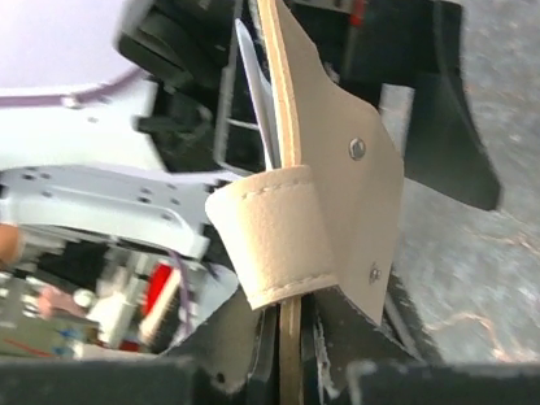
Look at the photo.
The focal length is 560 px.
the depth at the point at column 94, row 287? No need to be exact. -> 157 centimeters.
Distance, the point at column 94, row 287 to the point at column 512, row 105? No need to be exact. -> 135 centimeters.
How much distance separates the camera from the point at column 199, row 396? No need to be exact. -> 4 centimeters.
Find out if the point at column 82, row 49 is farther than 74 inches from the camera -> No.
